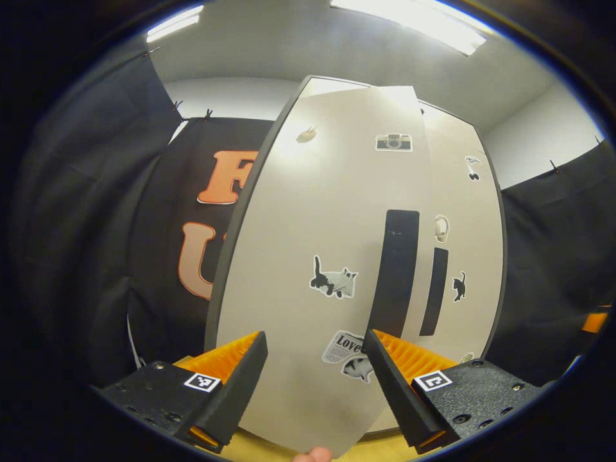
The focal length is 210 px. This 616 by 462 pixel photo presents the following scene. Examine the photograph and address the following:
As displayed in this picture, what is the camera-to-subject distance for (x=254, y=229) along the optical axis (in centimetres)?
27.7

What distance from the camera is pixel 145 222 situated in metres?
0.647

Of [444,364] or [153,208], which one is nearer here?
[444,364]

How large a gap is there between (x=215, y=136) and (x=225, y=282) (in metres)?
0.881

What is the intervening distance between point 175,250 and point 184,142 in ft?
1.913

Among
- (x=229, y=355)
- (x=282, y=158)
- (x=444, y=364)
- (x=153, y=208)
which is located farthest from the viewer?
(x=153, y=208)

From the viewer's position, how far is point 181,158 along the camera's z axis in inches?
29.88

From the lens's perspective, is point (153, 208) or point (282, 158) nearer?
point (282, 158)

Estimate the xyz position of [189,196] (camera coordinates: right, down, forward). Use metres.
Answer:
(-0.496, -0.163, 0.747)

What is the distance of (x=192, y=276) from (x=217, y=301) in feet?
1.857

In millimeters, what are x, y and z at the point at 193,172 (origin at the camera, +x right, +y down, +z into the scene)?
(-504, -288, 767)

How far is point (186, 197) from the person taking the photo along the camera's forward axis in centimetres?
74.3

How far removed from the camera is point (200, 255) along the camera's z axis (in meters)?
0.720

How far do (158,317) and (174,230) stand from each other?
17.23 inches

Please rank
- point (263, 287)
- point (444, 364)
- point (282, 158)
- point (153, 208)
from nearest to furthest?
point (444, 364), point (263, 287), point (282, 158), point (153, 208)

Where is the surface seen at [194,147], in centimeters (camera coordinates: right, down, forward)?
(-53.9, -44.7, 78.8)

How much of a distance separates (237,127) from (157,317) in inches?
41.38

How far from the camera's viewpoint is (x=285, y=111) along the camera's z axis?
359 millimetres

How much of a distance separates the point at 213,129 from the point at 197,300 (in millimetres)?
894

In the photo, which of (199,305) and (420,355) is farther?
(199,305)

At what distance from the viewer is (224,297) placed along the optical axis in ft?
0.829

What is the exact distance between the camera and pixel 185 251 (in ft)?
2.326

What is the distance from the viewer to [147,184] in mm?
660
